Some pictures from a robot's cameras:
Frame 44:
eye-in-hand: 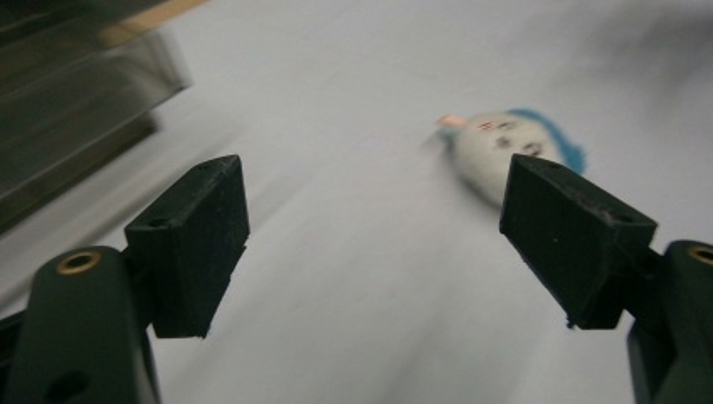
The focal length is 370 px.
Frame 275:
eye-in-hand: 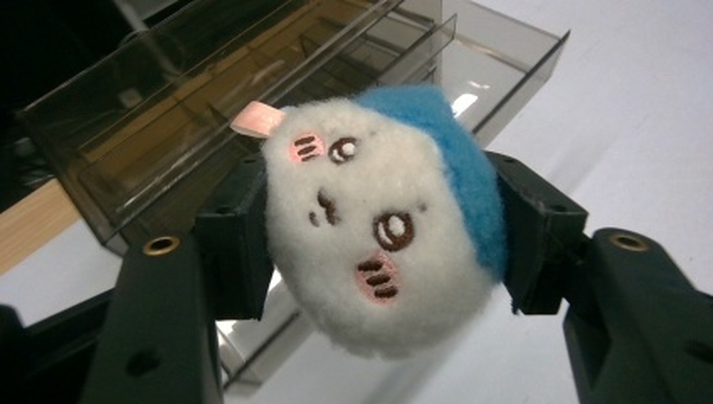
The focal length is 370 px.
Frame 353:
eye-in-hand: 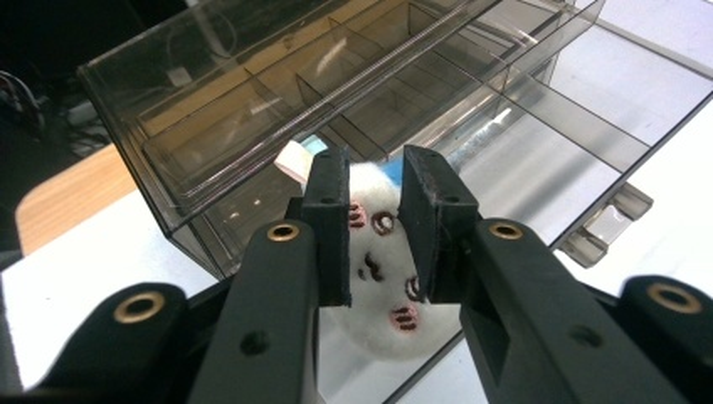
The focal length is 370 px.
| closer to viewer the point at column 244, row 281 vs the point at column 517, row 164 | point at column 244, row 281 |
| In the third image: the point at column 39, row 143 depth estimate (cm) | 118.9 |
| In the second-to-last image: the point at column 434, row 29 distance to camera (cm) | 22.9 |
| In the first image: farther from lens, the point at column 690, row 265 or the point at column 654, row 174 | point at column 654, row 174 |
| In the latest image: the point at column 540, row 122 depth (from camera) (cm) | 24.7 |
